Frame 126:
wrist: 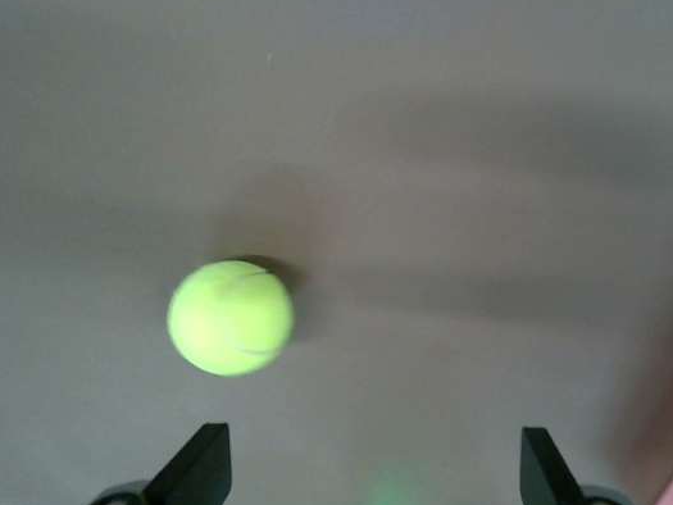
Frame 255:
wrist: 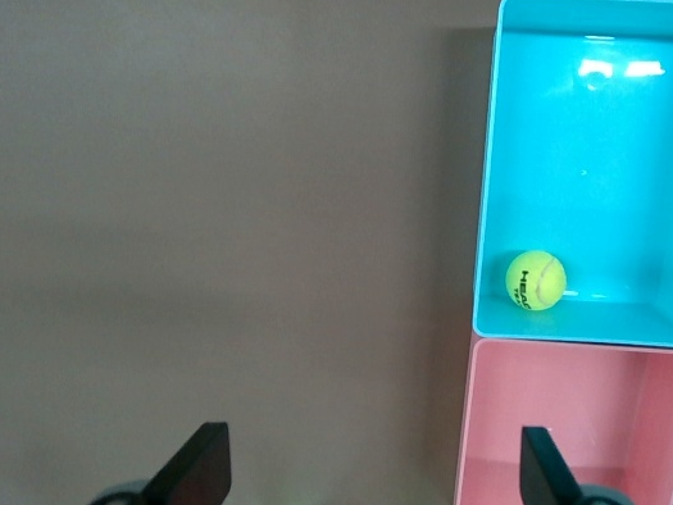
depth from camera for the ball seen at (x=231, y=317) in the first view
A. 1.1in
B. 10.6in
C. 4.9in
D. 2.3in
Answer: B
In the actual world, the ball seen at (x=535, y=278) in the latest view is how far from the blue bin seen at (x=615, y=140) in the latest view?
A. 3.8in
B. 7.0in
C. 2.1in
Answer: B
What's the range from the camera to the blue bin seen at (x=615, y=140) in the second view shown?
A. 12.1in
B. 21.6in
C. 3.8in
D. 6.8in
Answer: B
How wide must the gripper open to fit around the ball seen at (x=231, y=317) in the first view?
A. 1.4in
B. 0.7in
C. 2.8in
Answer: C
